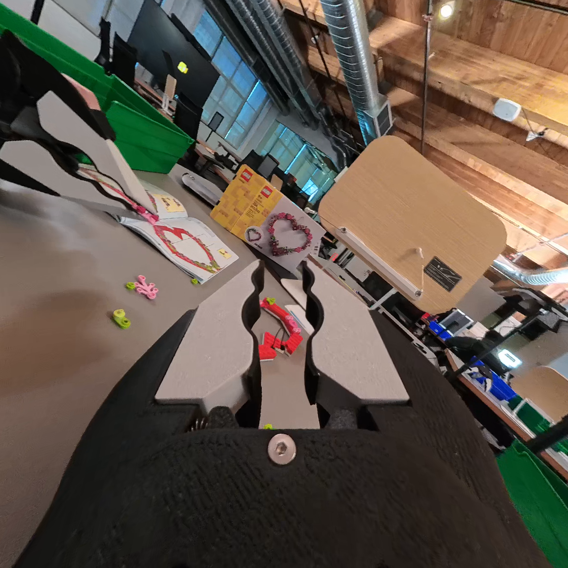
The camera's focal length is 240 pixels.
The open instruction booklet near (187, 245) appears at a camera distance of 35.9 cm.
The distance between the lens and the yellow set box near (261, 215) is 55.2 cm.
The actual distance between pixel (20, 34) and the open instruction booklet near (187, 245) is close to 40.6 cm.
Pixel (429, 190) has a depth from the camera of 48.4 cm.
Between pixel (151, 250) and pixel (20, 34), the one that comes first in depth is pixel (151, 250).
